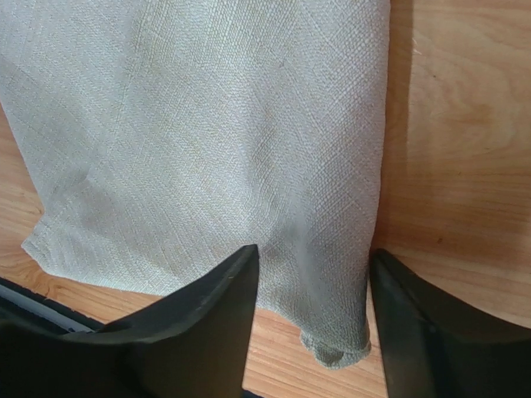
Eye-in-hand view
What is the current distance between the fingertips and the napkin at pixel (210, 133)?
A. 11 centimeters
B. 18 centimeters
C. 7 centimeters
C. 7 centimeters
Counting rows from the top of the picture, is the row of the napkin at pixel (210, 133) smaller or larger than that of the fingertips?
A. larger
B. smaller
B. smaller
